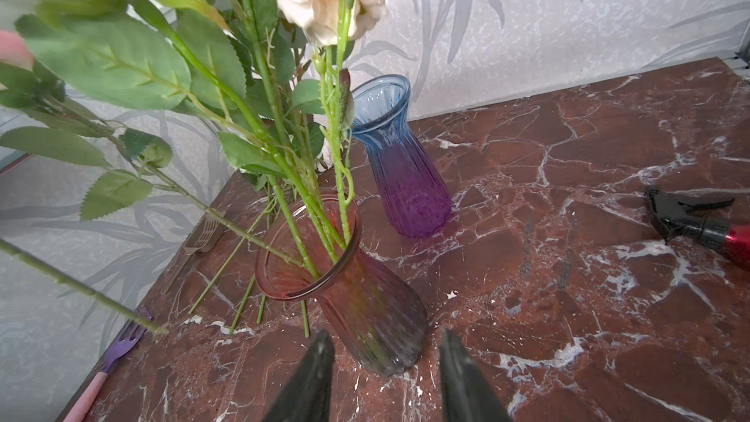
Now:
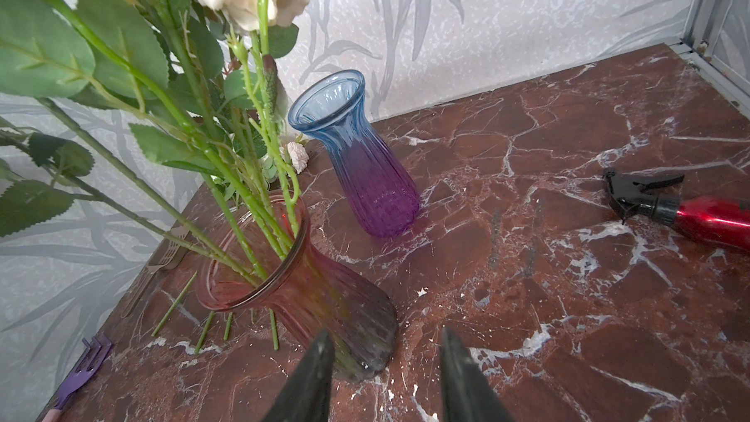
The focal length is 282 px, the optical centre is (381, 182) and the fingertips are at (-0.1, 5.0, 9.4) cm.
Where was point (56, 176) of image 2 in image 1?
[141, 167]
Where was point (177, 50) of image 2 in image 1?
[258, 62]
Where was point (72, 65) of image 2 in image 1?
[173, 81]
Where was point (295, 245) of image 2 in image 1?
[350, 244]
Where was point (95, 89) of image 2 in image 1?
[190, 102]
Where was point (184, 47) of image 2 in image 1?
[265, 59]
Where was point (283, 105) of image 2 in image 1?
[349, 114]
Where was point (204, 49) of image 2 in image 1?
[277, 58]
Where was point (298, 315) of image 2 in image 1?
[343, 308]
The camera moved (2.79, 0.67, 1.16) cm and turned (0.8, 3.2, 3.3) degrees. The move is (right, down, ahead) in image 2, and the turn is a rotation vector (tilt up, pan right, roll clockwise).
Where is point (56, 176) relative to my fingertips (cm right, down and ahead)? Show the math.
Match in image 1: (141, 167)
Lens distortion: small
Without the rotation = (141, 167) rotated by (-0.8, -3.2, -3.3) degrees = (112, 185)
Parallax in x = 112 - 56 = 56 px
Pixels from centre = 112 - 381 = -269 px
Depth = (focal length * move right - pixels from centre * move ahead) / parallax = (282 * 2.79 - (-269) * 1.16) / 56 = (786.78 - (-312.04)) / 56 = 1098.82 / 56 = 19.6 cm
Right of the camera = (x - centre x) * depth / focal length = (56 - 381) * 19.6 / 282 = -22.6 cm
Down from the camera = (y - centre y) * depth / focal length = (176 - 182) * 19.6 / 282 = -0.4 cm
Offset = (right, down, depth) - fingertips = (-22.6, -0.4, 19.6) - (-0.1, 5.0, 9.4) = (-22.5, -5.4, 10.2) cm
Would the fingertips close on that exact spot? no
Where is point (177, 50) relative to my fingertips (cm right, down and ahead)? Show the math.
Match in image 1: (258, 62)
Lens distortion: small
Without the rotation = (258, 62) rotated by (-0.8, -3.2, -3.3) degrees = (233, 71)
Parallax in x = 233 - 177 = 56 px
Pixels from centre = 233 - 381 = -148 px
Depth = (focal length * move right - pixels from centre * move ahead) / parallax = (282 * 2.79 - (-148) * 1.16) / 56 = (786.78 - (-171.68)) / 56 = 958.46 / 56 = 17.1 cm
Right of the camera: about -12.4 cm
Down from the camera: about -7.5 cm
Offset = (right, down, depth) - fingertips = (-12.4, -7.5, 17.1) - (-0.1, 5.0, 9.4) = (-12.3, -12.5, 7.7) cm
Would the fingertips close on that exact spot? no
